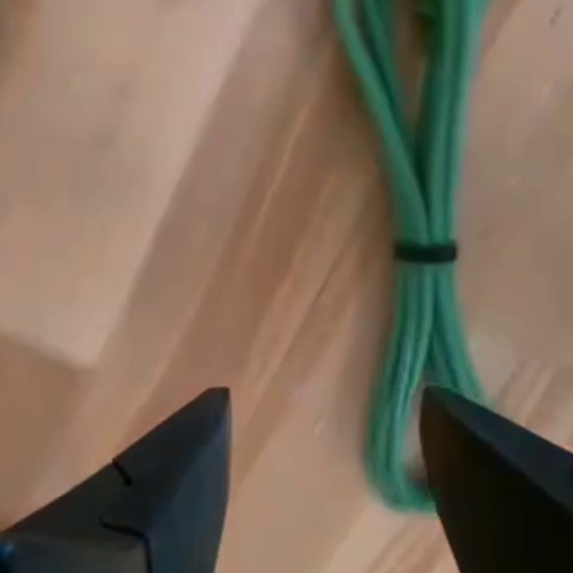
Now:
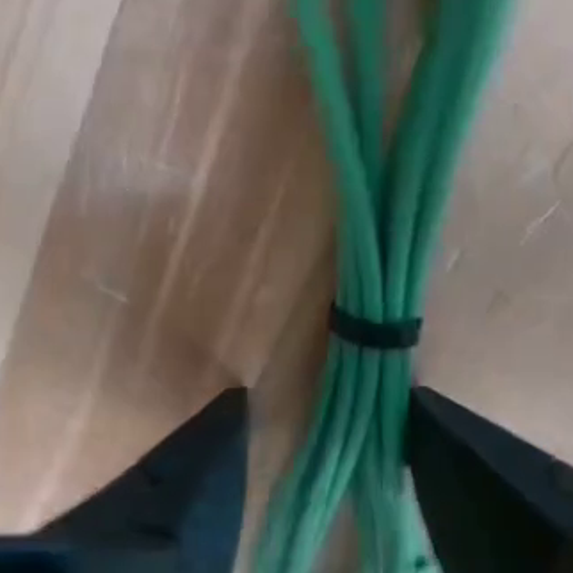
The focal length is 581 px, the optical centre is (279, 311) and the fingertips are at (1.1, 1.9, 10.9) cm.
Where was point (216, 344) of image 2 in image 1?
[295, 254]
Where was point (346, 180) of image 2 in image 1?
[387, 141]
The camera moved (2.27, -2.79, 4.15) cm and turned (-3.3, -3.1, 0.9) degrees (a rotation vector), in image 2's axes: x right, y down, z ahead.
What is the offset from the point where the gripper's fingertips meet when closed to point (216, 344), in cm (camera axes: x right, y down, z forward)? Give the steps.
In image 1: (295, 254)
Lens distortion: small
With the camera's turn undone = (295, 254) rotated by (3.3, 3.1, -0.9) degrees = (326, 219)
Disparity in y = 219 - 344 = -125 px
Pixels from centre = 219 - 311 = -92 px
Depth = (focal length × move down - pixels from centre × move ahead) / disparity = (581 × (-2.79) - (-92) × 4.15) / (-125) = (-1620.99 - (-381.8)) / (-125) = -1239.19 / (-125) = 9.9 cm
Right of the camera = (x - centre x) × depth / focal length = (216 - 279) × 9.9 / 581 = -1.1 cm
Down from the camera = (y - centre y) × depth / focal length = (344 - 311) × 9.9 / 581 = 0.6 cm
From the fingertips = (right, down, depth) - fingertips = (-1.1, 0.6, 9.9) - (1.1, 1.9, 10.9) = (-2.2, -1.3, -1.0) cm
Is that point where the fingertips would close? maybe
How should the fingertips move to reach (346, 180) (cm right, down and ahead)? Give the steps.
In image 1: (387, 141)
Lens distortion: small
With the camera's turn undone = (387, 141) rotated by (3.3, 3.1, -0.9) degrees = (419, 100)
Disparity in y = 100 - 180 = -80 px
Pixels from centre = 100 - 311 = -211 px
Depth = (focal length × move down - pixels from centre × move ahead) / disparity = (581 × (-2.79) - (-211) × 4.15) / (-80) = (-1620.99 - (-875.65)) / (-80) = -745.34 / (-80) = 9.3 cm
Right of the camera = (x - centre x) × depth / focal length = (346 - 279) × 9.3 / 581 = 1.1 cm
Down from the camera = (y - centre y) × depth / focal length = (180 - 311) × 9.3 / 581 = -2.1 cm
From the fingertips = (right, down, depth) - fingertips = (1.1, -2.1, 9.3) - (1.1, 1.9, 10.9) = (0.0, -4.0, -1.6) cm
Is that point where the fingertips would close? no
